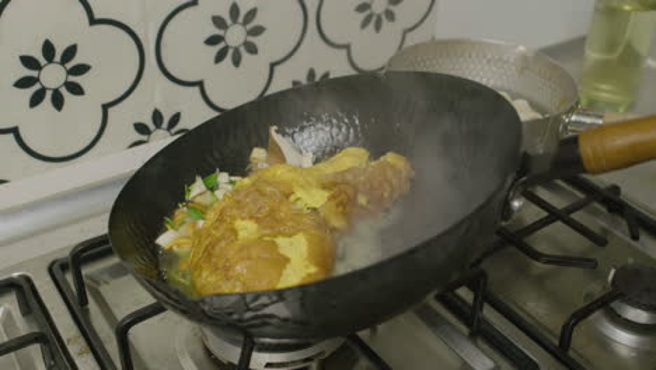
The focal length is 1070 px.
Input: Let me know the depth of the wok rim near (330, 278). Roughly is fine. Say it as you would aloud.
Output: seventy-one centimetres
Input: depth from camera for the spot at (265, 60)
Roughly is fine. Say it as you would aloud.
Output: ninety-nine centimetres
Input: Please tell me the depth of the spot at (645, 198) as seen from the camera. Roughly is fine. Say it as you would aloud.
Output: one hundred four centimetres
